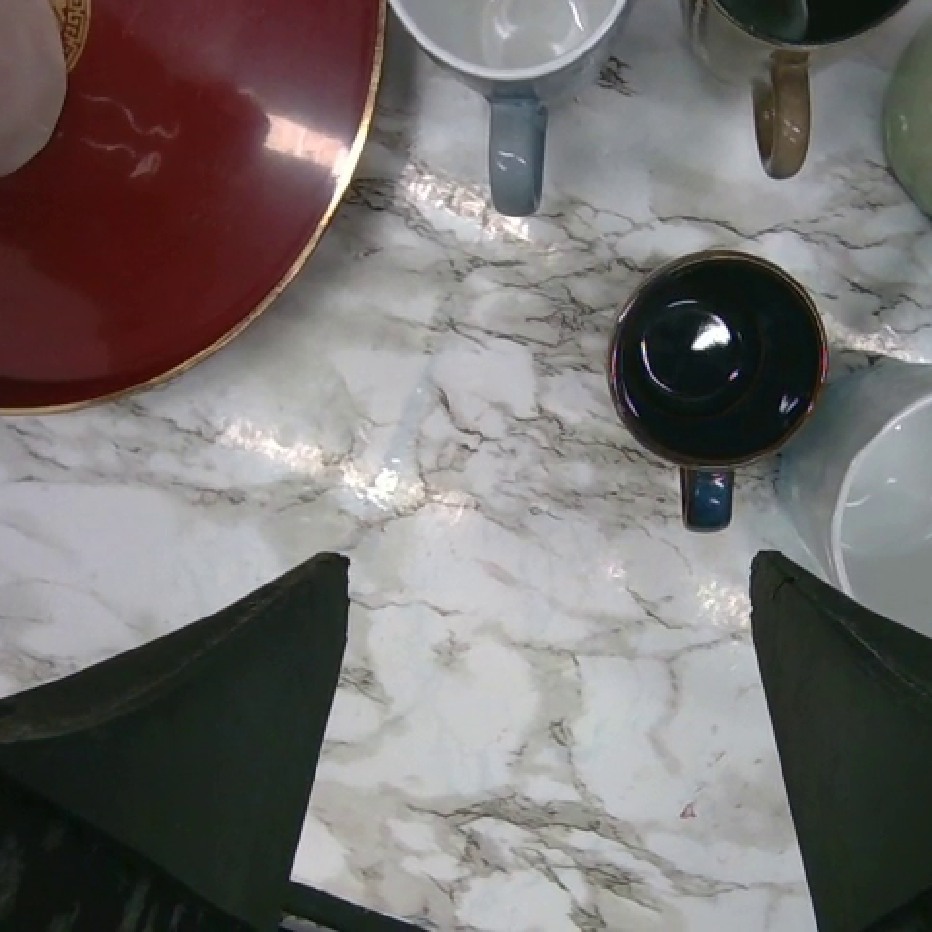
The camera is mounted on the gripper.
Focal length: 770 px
A curtain drawn sideways across the camera's view hides the grey-blue mug at column 509, row 33 sooner than the dark blue mug at column 717, row 358. Was it drawn from the right or left? Return JSON.
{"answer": "left"}

Split the photo with one vertical cut so the dark blue mug at column 717, row 358 and the grey-blue mug at column 509, row 33 land in different parts: is the dark blue mug at column 717, row 358 in the left or right part? Return JSON.
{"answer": "right"}

